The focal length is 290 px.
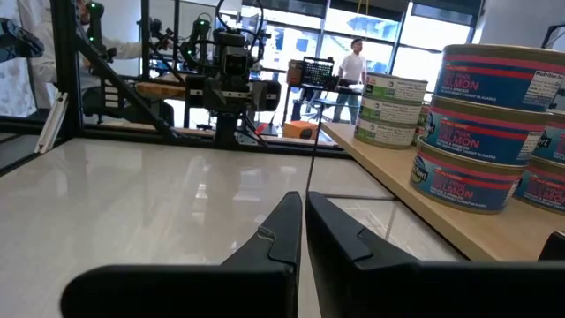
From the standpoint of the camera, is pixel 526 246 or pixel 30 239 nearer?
pixel 526 246

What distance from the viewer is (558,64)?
19.5 cm

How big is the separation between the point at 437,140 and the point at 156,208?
39.7cm

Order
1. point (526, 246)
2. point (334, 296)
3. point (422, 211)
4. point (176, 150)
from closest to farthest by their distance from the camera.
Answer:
point (334, 296) < point (526, 246) < point (422, 211) < point (176, 150)

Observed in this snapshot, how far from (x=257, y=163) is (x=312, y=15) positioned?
4.50 metres

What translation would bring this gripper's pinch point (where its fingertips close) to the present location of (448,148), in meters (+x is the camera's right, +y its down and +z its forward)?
(0.127, -0.026, 0.124)

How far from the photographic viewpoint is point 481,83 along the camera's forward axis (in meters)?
0.21

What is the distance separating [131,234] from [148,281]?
39.9 cm

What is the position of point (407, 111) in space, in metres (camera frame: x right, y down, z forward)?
(0.174, -0.063, 0.391)

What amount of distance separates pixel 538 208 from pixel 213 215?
39.6 cm

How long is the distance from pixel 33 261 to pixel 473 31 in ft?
18.19

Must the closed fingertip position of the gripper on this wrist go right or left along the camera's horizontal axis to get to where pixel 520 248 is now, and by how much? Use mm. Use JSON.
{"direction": "right", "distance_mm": 150}

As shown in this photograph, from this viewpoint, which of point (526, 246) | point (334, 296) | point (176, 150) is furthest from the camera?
point (176, 150)

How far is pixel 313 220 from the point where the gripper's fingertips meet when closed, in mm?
19

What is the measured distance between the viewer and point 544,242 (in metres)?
0.20

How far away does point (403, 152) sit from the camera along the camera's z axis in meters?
0.38

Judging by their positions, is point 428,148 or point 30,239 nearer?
point 428,148

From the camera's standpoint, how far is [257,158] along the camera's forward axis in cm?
73.1

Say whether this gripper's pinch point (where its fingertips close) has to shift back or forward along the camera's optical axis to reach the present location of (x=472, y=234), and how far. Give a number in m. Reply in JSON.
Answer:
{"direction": "forward", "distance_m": 0.089}

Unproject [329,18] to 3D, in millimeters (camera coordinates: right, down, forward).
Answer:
(789, -2217, 4553)

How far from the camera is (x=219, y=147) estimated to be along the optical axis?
0.77 meters

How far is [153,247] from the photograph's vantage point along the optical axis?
36.0cm

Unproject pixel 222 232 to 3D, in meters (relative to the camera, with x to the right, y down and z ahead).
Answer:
(-0.082, 0.107, 0.410)

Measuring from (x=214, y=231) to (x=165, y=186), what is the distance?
0.17 m

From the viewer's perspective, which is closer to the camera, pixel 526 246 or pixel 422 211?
pixel 526 246

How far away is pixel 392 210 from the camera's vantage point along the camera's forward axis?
547 millimetres

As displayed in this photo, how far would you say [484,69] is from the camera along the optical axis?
208 millimetres
